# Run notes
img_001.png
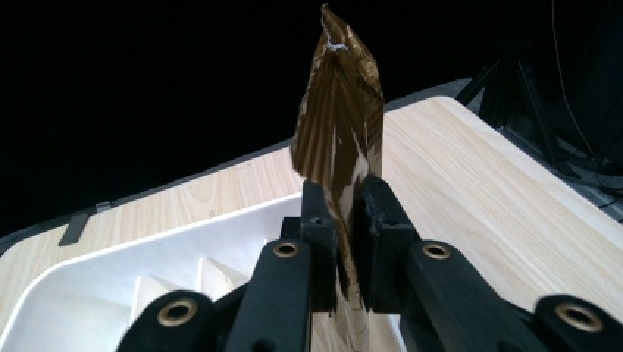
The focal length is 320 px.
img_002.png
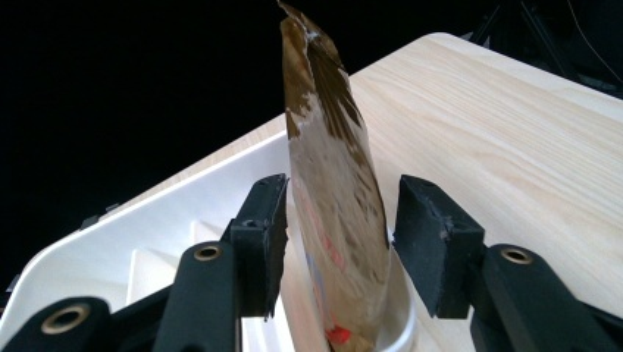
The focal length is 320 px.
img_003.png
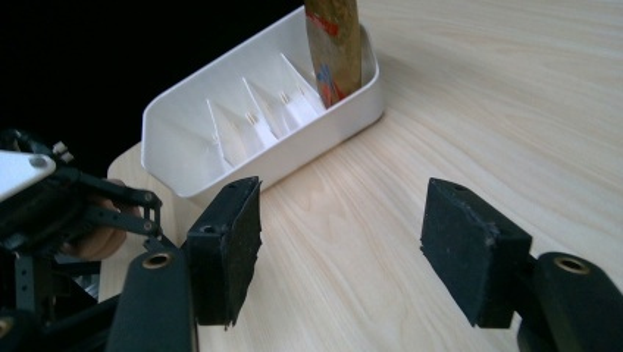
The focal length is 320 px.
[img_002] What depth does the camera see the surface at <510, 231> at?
Maybe 0.217 m.
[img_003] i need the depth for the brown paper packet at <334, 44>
0.281 m from the camera.
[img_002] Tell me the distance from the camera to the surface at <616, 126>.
The surface at <616, 126> sits about 0.240 m away.
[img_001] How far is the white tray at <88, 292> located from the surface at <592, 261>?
I'd say 0.404 m.
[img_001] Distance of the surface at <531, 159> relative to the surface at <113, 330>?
0.435 m
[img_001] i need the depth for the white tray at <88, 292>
I'd estimate 0.251 m.
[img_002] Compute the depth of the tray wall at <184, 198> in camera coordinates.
The tray wall at <184, 198> sits about 0.230 m away.
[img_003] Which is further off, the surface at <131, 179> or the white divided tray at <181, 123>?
the surface at <131, 179>
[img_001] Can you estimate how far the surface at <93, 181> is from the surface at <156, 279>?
That's roughly 0.741 m.
